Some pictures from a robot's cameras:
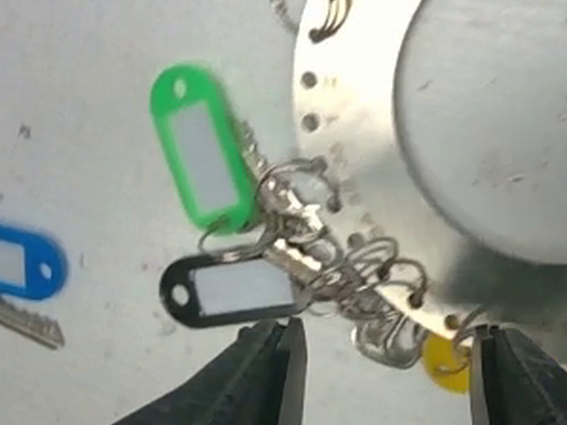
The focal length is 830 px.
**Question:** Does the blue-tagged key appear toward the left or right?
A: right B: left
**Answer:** B: left

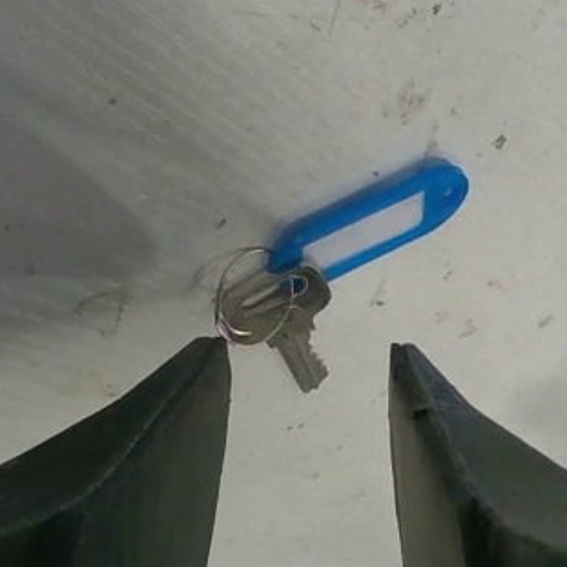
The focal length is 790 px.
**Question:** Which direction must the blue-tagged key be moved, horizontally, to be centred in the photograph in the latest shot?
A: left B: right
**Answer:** A: left

